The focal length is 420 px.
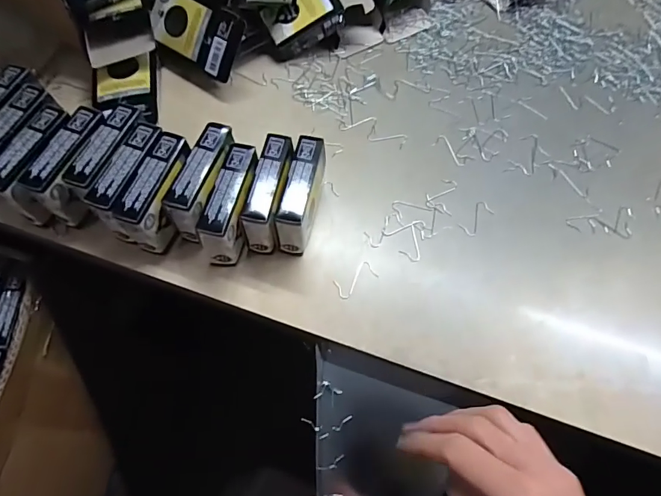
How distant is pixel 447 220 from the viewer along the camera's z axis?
14.05 inches

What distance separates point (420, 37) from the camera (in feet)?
1.45

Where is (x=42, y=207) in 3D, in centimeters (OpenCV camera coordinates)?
(-20.9, -2.9, 30.7)

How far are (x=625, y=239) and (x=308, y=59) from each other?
0.33 metres

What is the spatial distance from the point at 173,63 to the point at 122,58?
0.153ft

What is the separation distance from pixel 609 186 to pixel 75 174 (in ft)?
1.42

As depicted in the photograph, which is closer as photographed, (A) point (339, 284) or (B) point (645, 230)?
(A) point (339, 284)

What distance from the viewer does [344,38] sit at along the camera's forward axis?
42.7 cm

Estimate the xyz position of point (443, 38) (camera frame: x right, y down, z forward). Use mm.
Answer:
(118, -218, 444)

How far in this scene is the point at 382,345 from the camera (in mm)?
307

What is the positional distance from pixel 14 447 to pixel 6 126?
0.824 ft

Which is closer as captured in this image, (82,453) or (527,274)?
(527,274)

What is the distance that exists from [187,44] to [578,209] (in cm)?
37.5

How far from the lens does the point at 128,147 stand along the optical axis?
29.4 centimetres

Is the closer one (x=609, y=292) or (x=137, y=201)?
(x=137, y=201)

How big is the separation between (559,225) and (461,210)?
0.282ft

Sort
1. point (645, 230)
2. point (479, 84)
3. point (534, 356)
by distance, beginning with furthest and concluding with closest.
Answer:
point (479, 84) > point (645, 230) > point (534, 356)

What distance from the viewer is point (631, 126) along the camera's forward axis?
41.4 centimetres

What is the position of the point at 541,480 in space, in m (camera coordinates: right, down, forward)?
(0.102, 0.113, 0.205)

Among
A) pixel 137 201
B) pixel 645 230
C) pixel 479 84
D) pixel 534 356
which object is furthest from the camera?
pixel 479 84

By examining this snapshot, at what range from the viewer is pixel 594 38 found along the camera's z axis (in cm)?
46.1

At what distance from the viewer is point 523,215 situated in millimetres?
363

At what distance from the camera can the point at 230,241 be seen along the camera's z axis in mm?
290
